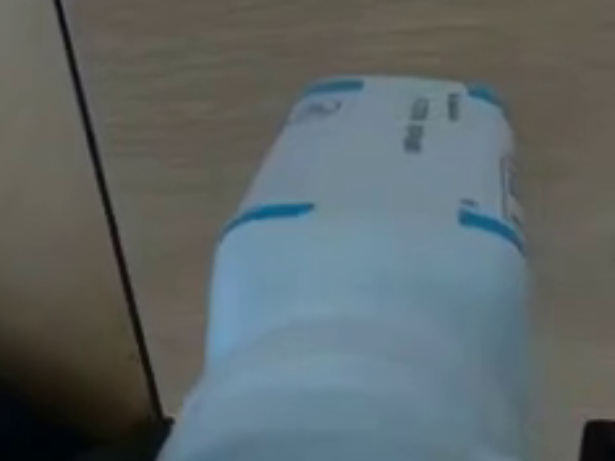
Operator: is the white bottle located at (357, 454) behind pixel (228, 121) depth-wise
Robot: No
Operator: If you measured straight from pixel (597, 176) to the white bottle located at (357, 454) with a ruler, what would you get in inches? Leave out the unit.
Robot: 3.3
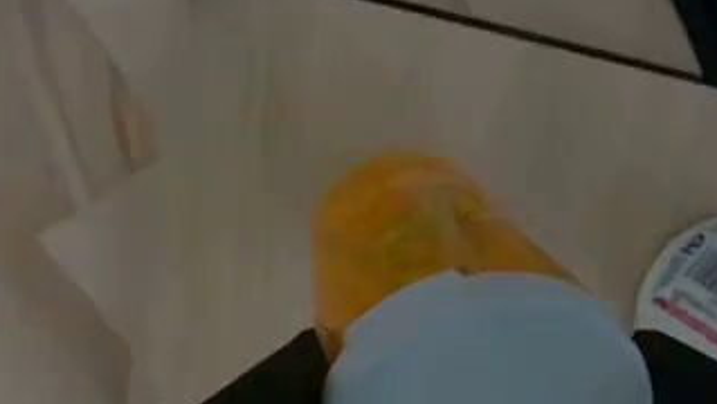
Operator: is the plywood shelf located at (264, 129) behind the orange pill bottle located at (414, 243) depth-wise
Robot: Yes
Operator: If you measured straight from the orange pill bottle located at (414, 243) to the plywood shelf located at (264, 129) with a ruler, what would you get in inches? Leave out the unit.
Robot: 2.8
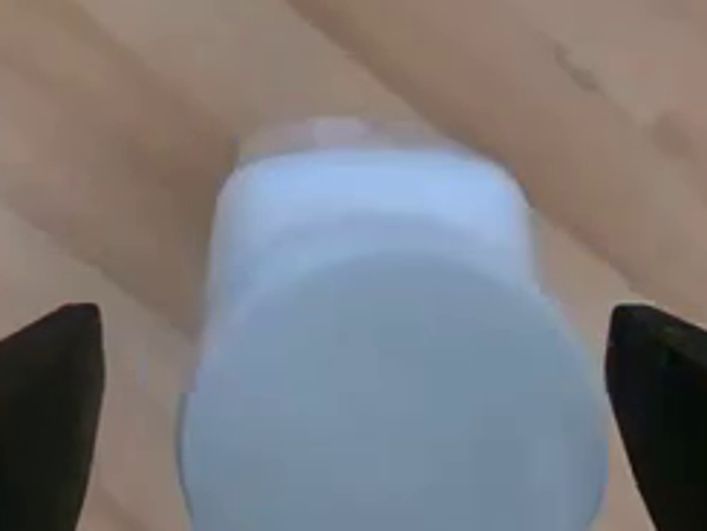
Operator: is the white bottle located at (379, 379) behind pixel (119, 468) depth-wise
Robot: No
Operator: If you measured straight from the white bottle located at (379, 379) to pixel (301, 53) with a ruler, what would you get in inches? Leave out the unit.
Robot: 3.4
